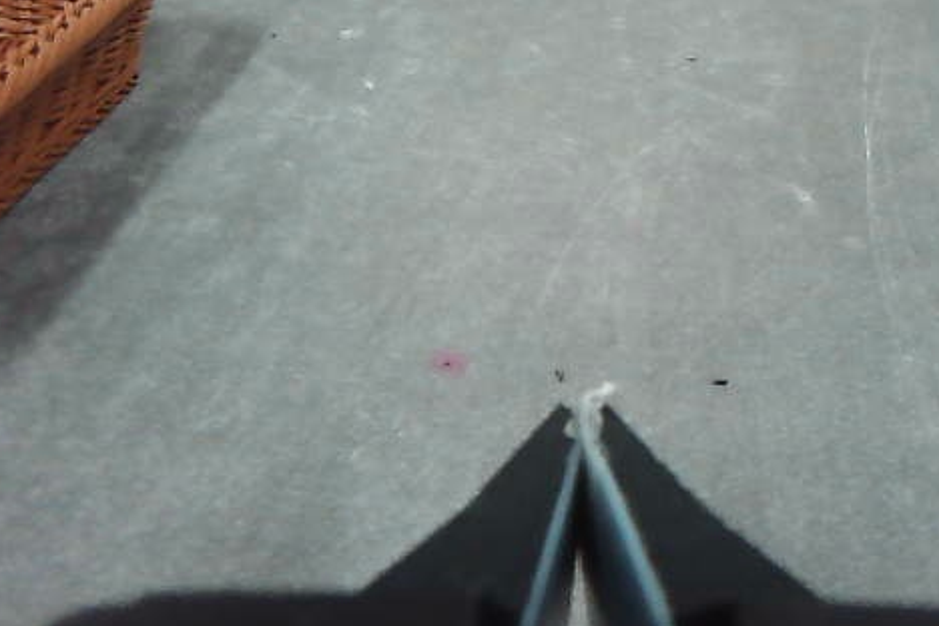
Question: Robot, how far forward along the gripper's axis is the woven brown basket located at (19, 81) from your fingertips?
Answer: 7.7in along the approach axis.

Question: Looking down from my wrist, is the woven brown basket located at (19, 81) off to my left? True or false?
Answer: True.

